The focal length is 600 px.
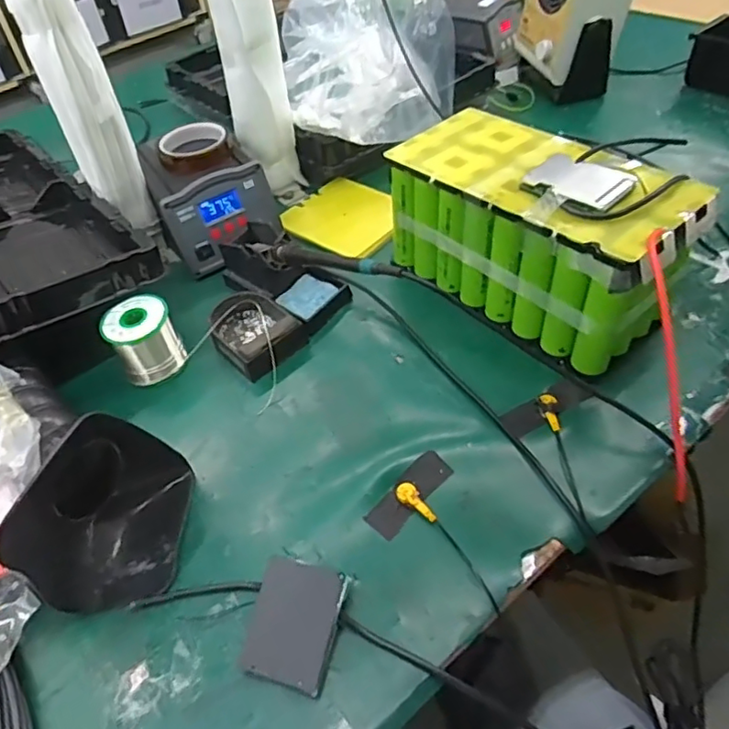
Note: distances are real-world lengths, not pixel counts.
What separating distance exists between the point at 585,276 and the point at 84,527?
464 mm

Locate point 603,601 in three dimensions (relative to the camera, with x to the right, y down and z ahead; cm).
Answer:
(40.8, 40.6, 108.0)

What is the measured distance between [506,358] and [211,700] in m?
0.384

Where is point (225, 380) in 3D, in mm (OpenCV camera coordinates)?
(-148, 16, 624)

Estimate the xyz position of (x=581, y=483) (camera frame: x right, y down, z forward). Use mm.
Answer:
(174, 95, 502)

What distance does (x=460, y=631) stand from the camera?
443 millimetres

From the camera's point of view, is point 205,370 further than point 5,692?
Yes

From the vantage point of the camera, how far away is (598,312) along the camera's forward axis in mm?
528

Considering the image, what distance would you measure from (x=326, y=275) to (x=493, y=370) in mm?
209

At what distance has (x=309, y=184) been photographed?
836 millimetres

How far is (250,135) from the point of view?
76.4 centimetres

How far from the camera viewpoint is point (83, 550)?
0.476 meters

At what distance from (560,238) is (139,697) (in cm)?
47.7

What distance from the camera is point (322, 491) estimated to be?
1.713ft

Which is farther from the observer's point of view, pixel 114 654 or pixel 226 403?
pixel 226 403

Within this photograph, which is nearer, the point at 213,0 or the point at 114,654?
the point at 114,654

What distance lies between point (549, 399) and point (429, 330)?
13.9cm

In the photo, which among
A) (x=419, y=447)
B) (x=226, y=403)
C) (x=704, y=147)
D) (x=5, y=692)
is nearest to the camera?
(x=5, y=692)

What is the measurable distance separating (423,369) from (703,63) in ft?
2.447

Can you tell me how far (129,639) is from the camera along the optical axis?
0.455 m

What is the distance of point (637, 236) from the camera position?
1.643 feet

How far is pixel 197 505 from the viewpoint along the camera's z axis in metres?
0.528

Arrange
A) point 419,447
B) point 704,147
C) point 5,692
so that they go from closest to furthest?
point 5,692 → point 419,447 → point 704,147
